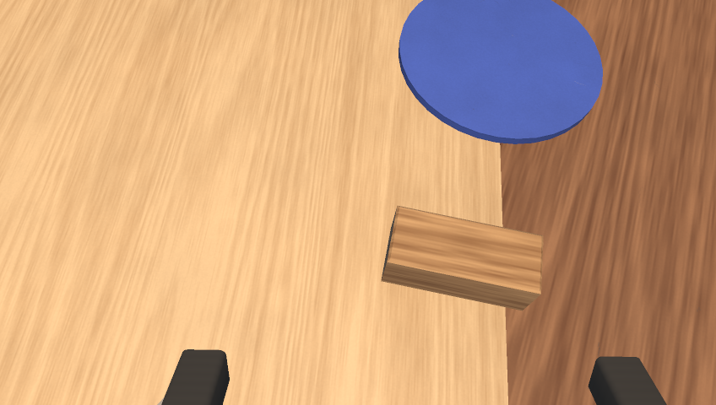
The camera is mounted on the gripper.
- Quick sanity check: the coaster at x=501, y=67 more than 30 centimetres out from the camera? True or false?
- False
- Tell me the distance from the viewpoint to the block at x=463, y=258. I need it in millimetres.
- About 183 millimetres
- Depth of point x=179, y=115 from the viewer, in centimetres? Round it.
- About 23 centimetres
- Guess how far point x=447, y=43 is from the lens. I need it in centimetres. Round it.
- About 25 centimetres
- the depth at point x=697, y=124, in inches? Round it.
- About 10 inches
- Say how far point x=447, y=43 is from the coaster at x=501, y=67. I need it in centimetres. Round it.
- About 3 centimetres
